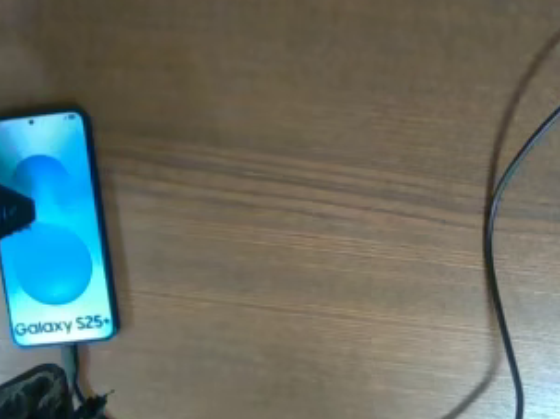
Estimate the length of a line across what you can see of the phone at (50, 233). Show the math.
Real size ≈ 15.6 cm
Opposite edges: (33, 115), (66, 342)
Size in pixels = √((66 - 33)² + (342 - 115)²) = 229 px
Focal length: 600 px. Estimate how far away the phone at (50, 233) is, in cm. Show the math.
Distance from the camera = focal length · real size / size in pixels = 600 · 15.6 / 229 = 40.9 cm
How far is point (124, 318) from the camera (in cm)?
41.6
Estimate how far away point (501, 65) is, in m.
0.401
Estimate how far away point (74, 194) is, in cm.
40.4
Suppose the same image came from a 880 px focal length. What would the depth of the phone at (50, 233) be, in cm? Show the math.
Distance from the camera = focal length · real size / size in pixels = 880 · 15.6 / 229 = 59.9 cm
